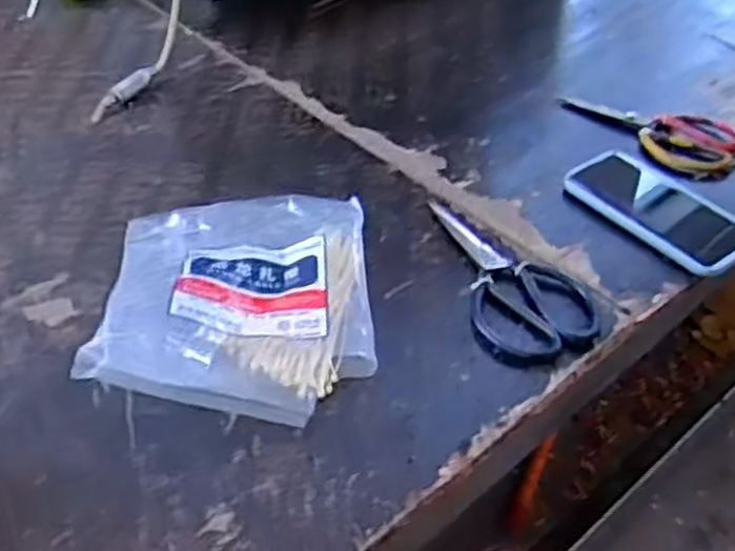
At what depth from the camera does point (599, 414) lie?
4.039 ft

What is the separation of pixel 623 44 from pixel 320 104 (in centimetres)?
45.1

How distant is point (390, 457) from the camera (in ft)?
1.79

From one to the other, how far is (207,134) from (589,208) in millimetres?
391

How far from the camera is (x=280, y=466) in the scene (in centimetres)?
54.3

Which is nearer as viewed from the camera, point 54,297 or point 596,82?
point 54,297

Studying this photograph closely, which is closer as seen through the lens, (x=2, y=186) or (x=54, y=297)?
(x=54, y=297)

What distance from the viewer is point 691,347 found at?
4.333 ft

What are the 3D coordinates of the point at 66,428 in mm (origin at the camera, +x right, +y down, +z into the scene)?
(-211, 107, 573)

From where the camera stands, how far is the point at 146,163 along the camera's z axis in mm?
802

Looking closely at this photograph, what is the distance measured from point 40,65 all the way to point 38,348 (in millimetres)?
451

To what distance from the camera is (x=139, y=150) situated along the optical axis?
0.82 meters

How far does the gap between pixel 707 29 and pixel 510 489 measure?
65.3 centimetres

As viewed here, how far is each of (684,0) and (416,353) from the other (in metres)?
0.88

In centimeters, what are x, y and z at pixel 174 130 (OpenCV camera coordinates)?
(-20.0, -14.9, 84.3)

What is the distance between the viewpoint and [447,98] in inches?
34.96

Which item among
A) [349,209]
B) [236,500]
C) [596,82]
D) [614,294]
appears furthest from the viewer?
[596,82]

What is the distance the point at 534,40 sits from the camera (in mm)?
1013

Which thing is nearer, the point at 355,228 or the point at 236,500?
the point at 236,500

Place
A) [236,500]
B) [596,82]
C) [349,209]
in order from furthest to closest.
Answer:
[596,82], [349,209], [236,500]

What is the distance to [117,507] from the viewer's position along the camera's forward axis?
0.53 meters

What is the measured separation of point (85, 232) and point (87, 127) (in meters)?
0.18

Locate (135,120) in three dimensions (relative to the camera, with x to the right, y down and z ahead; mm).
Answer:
(-244, -163, 859)
